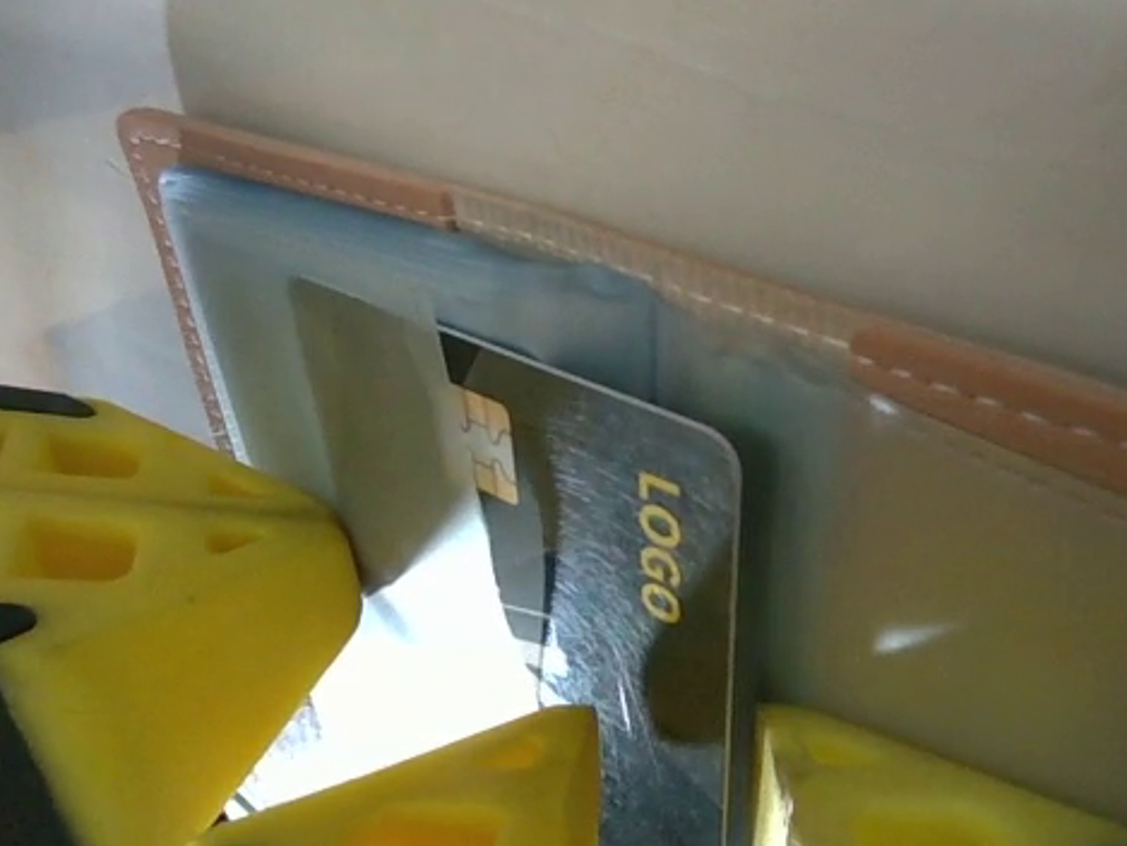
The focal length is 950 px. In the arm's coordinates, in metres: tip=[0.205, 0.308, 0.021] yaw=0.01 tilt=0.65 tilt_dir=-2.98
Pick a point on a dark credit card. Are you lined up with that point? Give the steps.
Dark credit card: at (606, 491)
Spot straight below the gripper: (677, 751)
Error right in the picture ≈ -0.008 m
Error up in the picture ≈ 0.029 m
Picture right, in the arm's axes = (cos(yaw), sin(yaw)) = (cos(0.01), sin(0.01)) = (1.000, 0.010)
Picture up, in the arm's axes = (-sin(yaw), cos(yaw)) = (-0.010, 1.000)
Move = error right × picture right + error up × picture up = -0.008 × (1.000, 0.010) + 0.029 × (-0.010, 1.000) = (-0.008, 0.029) m
Goal = tip + move = (0.205, 0.308) + (-0.008, 0.029) = (0.197, 0.337) m
Length of the move = √((-0.008)² + 0.029²) = 0.030 m
Lined up (within 0.02 m)? 0.030 ≥ 0.02, so no
